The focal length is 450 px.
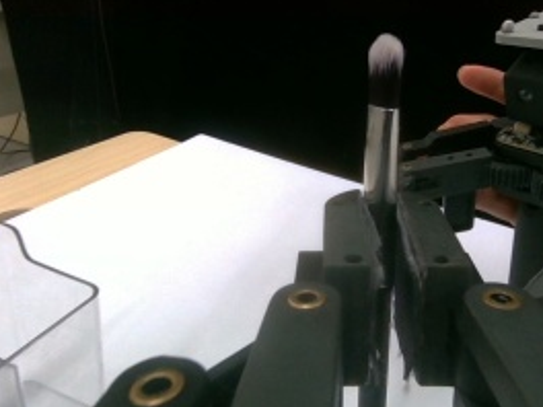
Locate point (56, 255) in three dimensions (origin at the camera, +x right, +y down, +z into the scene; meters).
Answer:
(-0.160, 0.039, 0.362)

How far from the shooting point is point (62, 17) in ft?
4.151

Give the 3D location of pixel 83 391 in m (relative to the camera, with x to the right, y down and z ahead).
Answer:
(-0.086, 0.087, 0.221)

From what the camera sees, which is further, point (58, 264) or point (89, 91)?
point (89, 91)

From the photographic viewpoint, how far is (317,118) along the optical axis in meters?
1.256

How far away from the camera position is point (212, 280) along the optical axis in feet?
1.168

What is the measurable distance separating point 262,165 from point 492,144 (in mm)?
348

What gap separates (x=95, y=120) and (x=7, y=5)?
39.6 centimetres

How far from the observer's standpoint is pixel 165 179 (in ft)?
1.611

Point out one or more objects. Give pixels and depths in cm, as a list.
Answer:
- silver ferrule (379, 149): 9.2 cm
- white-tipped bristles (385, 54): 8.8 cm

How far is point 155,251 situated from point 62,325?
0.190 metres

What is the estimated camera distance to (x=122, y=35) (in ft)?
4.537

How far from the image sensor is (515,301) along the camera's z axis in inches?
2.51

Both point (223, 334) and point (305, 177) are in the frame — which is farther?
point (305, 177)

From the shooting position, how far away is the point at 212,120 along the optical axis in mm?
1433

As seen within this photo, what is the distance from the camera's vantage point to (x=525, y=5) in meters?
0.914

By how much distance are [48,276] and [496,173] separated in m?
0.221

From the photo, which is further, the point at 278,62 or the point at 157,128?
the point at 157,128
